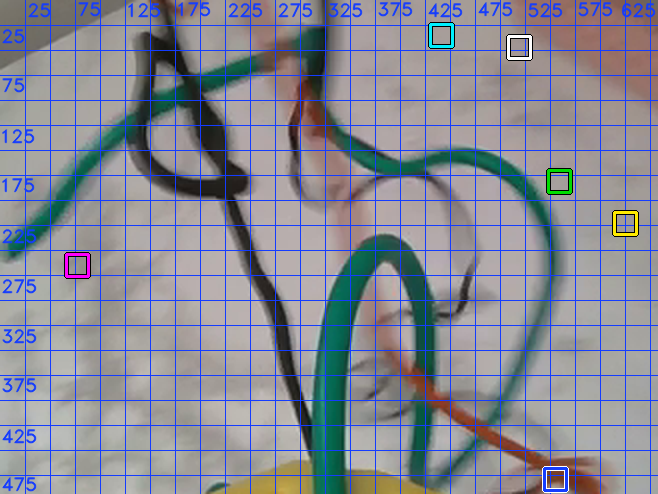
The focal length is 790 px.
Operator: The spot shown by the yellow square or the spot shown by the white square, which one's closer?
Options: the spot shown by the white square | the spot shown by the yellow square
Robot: the spot shown by the yellow square
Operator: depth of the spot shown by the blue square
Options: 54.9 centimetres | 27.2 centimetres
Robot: 27.2 centimetres
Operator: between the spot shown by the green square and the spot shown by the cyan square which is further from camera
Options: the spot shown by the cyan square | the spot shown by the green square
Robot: the spot shown by the cyan square
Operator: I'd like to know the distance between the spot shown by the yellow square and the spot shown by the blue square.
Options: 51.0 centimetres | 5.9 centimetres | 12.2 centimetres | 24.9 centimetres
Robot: 12.2 centimetres
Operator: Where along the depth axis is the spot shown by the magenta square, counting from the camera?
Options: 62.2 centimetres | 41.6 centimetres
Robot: 41.6 centimetres
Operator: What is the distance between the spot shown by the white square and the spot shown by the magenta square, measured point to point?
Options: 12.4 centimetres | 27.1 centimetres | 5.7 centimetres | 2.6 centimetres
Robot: 27.1 centimetres
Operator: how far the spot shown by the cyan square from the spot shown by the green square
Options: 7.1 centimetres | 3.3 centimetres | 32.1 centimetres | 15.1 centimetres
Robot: 15.1 centimetres
